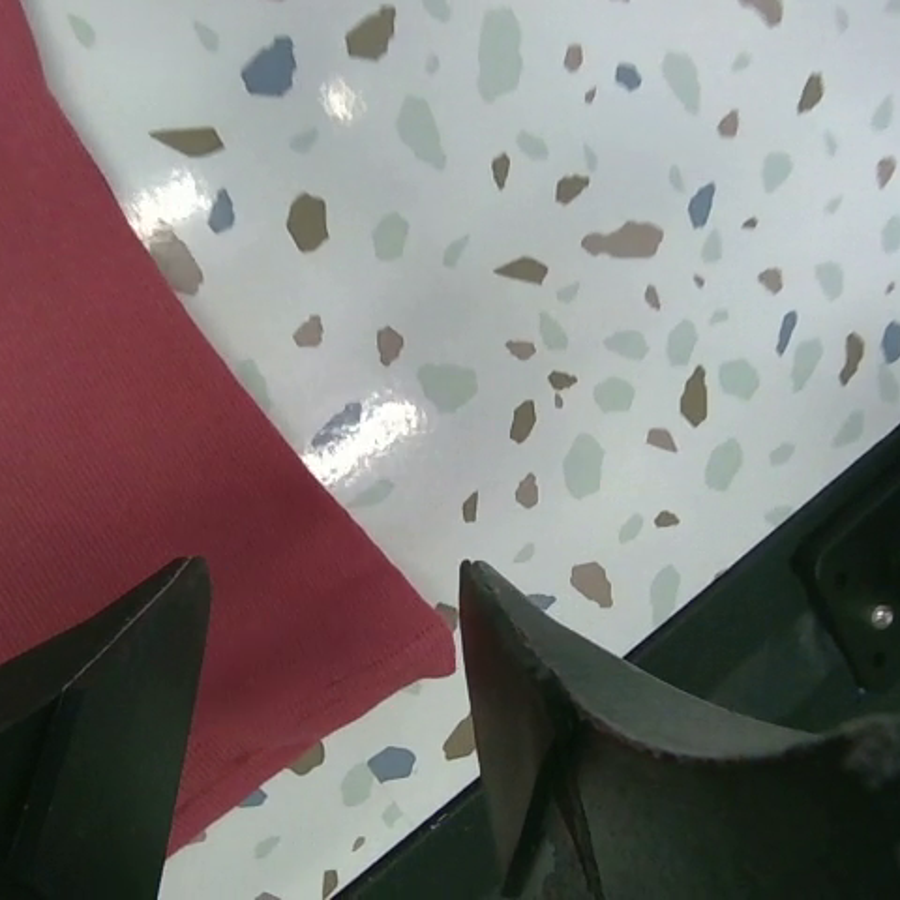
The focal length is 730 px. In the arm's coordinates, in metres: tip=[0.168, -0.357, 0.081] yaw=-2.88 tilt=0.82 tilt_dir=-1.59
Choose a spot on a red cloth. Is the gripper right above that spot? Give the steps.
Red cloth: pixel (4, 426)
Where the gripper would land: (275, 526)
Error right in the image: about -0.071 m
Error up in the image: about 0.029 m
Image right, in the arm's axes = (cos(yaw), sin(yaw)) = (cos(-2.88), sin(-2.88)) = (-0.966, -0.259)
Image up, in the arm's axes = (-sin(yaw), cos(yaw)) = (0.259, -0.966)
Move = error right * image right + error up * image up = -0.071 * (-0.966, -0.259) + 0.029 * (0.259, -0.966) = (0.076, -0.010) m
Target = tip + move = (0.168, -0.357) + (0.076, -0.010) = (0.244, -0.367) m
Distance to move = sqrt(0.076^2 + (-0.010)^2) = 0.077 m
Lined up (within 0.02 m)? 0.077 >= 0.02, so no
